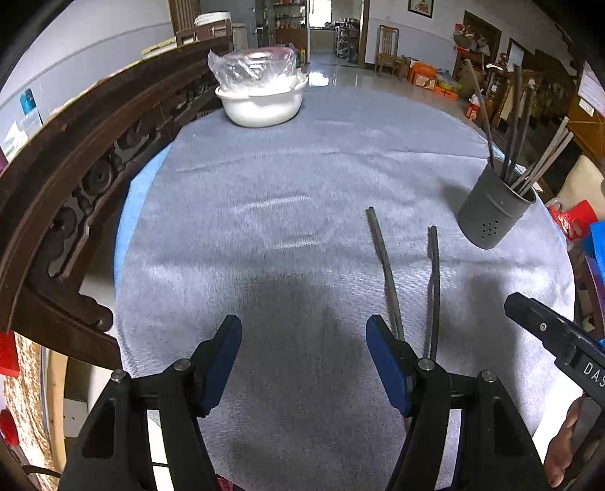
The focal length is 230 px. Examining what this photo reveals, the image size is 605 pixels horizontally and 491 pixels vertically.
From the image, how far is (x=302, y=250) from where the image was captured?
0.23 metres

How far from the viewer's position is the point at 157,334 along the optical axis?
0.588 feet

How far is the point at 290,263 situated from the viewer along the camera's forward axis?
224mm

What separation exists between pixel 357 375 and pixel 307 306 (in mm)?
75

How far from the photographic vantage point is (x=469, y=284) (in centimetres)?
20.9

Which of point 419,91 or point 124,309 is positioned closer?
point 124,309

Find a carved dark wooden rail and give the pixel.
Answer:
[76, 159]

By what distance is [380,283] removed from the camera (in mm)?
212

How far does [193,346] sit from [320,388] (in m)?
0.11

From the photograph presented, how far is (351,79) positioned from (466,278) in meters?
3.42

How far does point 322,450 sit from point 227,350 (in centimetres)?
12.4

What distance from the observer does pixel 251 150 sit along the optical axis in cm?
33.3

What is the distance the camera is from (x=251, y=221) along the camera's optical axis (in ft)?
0.83

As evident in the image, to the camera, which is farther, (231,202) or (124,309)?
(231,202)

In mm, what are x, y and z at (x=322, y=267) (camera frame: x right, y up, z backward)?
(19, -7, -221)

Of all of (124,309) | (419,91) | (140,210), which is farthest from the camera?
(419,91)

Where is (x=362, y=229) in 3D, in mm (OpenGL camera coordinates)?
(66, 33, -247)

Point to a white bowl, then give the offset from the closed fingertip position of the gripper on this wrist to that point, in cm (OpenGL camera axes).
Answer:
(261, 101), offset (-6.8, 30.0, -19.2)

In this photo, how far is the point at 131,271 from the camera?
21.5 centimetres
